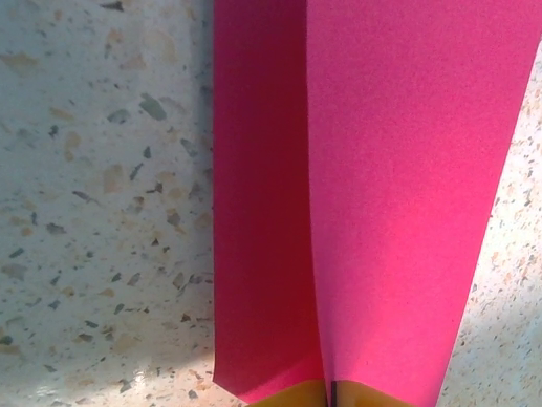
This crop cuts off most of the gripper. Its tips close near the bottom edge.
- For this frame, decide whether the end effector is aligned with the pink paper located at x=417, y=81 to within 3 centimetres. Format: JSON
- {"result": false}
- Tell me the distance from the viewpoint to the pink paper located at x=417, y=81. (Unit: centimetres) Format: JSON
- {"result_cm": 10.0}
